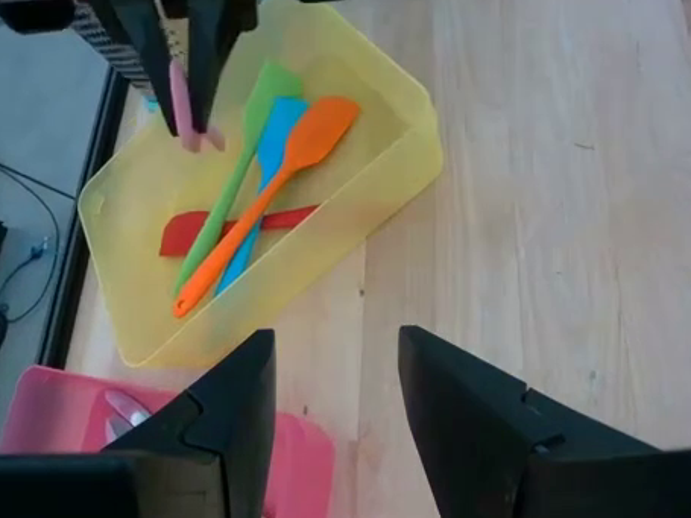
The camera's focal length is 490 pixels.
Report the distance the green spatula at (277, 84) lies ahead of the fingertips along the gripper's heading. No need to be exact. Approx. 12 inches
How far must the arm move sideways so the gripper is aligned with the yellow tray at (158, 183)? No need to be exact. 5 inches left
Relative to the gripper's current aim, how far over and up or down is the green spatula? No need to be exact. 1 inch left, then 2 inches up
In gripper-forward terms, how far away is the yellow tray from the tips? No need to be exact. Approx. 13 inches
